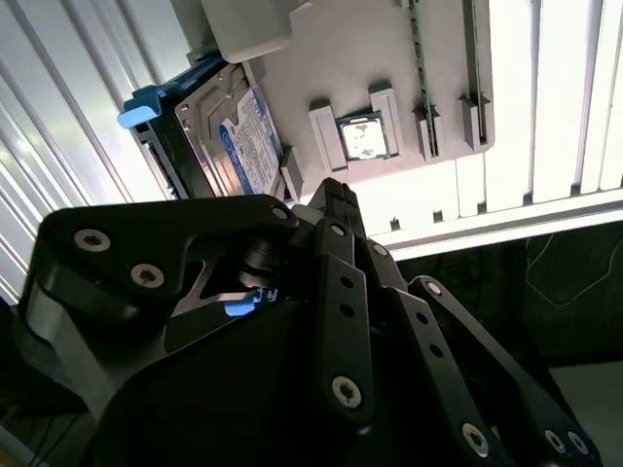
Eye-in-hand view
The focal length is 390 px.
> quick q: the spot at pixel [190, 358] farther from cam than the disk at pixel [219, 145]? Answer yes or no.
No
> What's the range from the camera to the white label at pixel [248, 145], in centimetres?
Maybe 23.7 cm.
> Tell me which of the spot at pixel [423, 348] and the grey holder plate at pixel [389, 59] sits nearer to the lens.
The spot at pixel [423, 348].
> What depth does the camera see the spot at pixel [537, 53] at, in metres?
Maybe 0.280 m.
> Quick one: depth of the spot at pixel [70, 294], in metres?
The camera is 0.068 m from the spot at pixel [70, 294].
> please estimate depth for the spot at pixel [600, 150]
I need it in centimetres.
The spot at pixel [600, 150] sits about 31.8 cm away.
